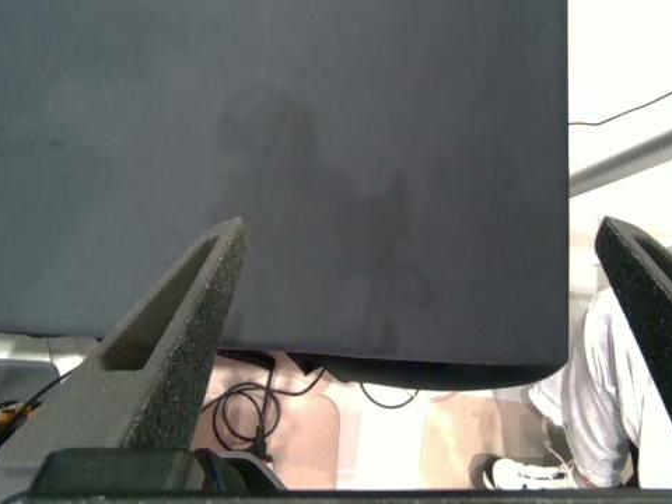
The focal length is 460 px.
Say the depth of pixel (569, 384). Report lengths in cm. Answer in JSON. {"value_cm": 85.7}
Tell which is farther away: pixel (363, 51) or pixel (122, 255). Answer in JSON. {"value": "pixel (363, 51)"}
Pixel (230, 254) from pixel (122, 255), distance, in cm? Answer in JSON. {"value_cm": 19.2}
